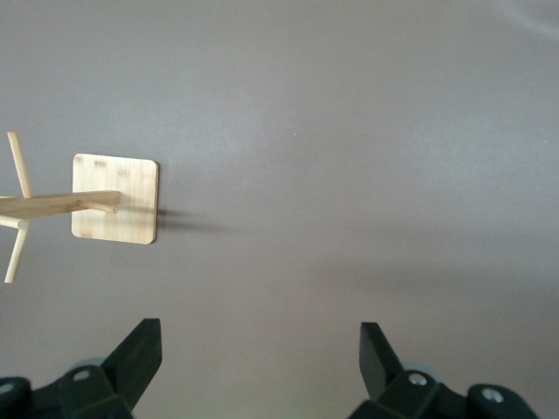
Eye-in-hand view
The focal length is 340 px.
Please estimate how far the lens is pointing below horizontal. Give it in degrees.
85
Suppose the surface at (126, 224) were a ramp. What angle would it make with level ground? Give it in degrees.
0
